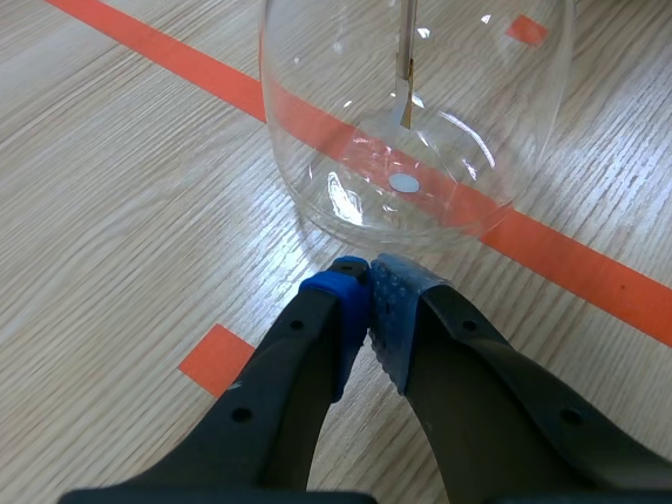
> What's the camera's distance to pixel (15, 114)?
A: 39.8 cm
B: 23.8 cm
B
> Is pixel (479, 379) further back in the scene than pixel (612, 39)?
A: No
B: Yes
A
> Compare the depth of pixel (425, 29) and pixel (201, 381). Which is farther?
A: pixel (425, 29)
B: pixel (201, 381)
A
